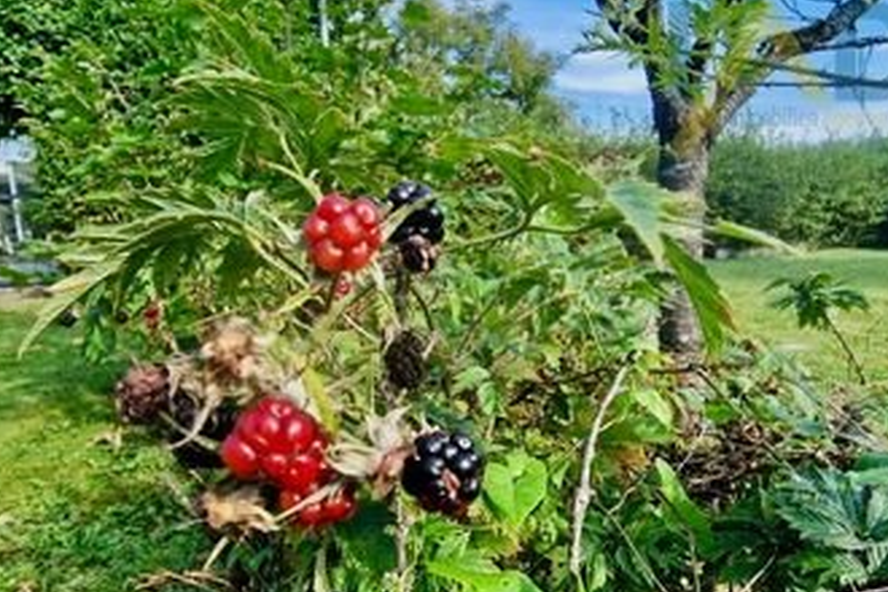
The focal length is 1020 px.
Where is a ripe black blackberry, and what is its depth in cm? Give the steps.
Pixel: (445, 472)
Edges: (437, 431), (453, 515)
Apparent size = √((453 - 437)² + (515 - 431)²) = 86 px
Actual size ≈ 2.1 cm
Depth = focal length · actual size / apparent size = 1020 · 2.1 / 86 = 24.9 cm
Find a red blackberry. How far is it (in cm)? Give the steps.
Pixel: (278, 445)
Edges: (232, 431), (329, 469)
Apparent size = √((329 - 232)² + (469 - 431)²) = 104 px
Actual size ≈ 2.4 cm
Depth = focal length · actual size / apparent size = 1020 · 2.4 / 104 = 23.5 cm
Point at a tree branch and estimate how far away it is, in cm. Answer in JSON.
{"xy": [587, 499], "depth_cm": 28.9}
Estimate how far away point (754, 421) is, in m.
0.35
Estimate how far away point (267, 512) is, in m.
0.25
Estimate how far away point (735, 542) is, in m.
0.30
